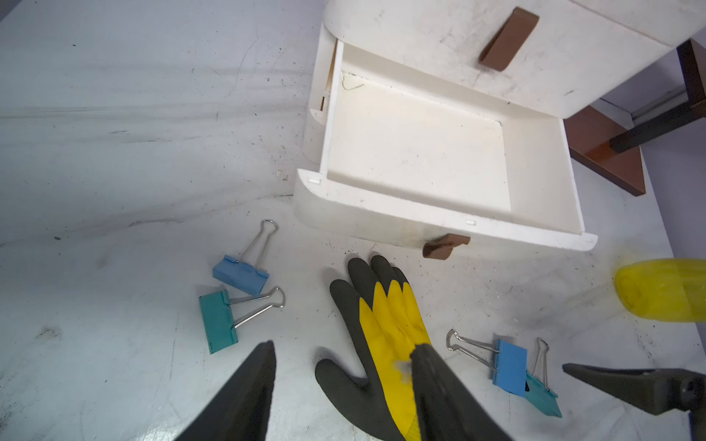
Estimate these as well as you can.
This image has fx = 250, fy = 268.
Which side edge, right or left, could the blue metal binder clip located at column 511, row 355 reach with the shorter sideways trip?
right
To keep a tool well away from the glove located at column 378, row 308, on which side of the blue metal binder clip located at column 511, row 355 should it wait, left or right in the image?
right
